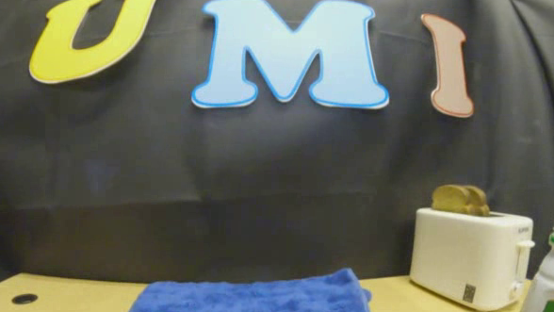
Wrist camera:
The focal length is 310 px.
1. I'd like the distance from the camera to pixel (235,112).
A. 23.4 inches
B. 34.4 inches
A.
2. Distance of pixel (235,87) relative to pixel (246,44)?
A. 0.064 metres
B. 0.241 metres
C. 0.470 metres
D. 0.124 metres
D.
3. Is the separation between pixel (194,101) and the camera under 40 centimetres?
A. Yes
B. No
B.
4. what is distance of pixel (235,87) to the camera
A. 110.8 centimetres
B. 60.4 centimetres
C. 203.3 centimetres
B.
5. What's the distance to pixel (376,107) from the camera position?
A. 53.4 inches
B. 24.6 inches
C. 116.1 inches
B.
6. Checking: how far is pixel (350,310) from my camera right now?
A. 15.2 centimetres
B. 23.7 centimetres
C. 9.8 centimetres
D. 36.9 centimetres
D.
